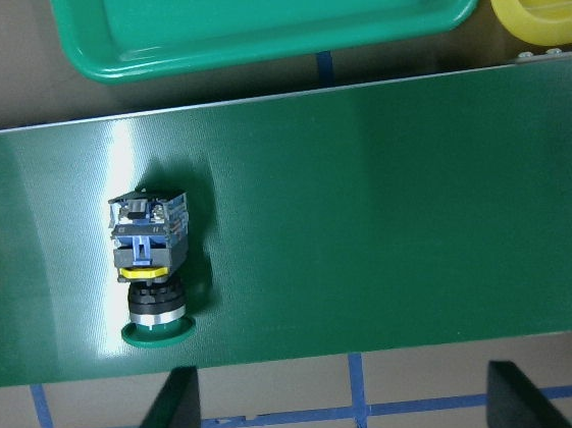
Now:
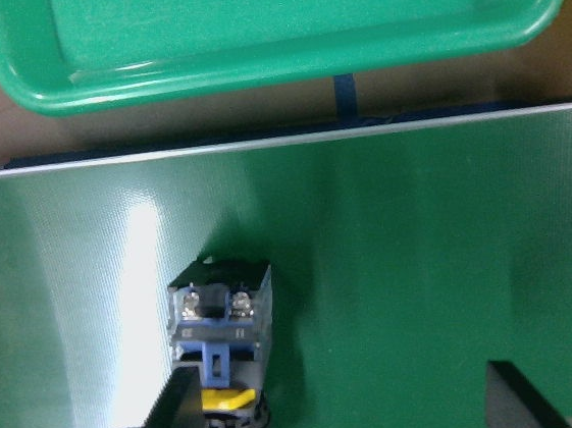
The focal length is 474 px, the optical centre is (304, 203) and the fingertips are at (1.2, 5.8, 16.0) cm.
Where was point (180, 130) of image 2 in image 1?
[199, 95]
